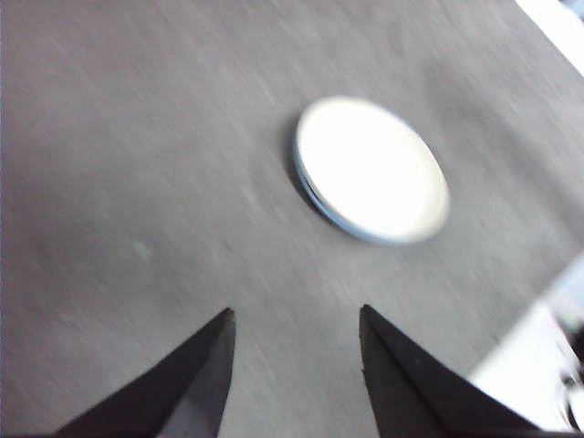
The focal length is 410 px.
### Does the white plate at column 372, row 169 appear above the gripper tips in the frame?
yes

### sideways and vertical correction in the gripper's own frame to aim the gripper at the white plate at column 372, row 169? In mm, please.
94mm right; 55mm down

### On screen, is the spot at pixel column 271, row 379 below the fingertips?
yes

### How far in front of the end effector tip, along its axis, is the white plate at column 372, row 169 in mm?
416mm

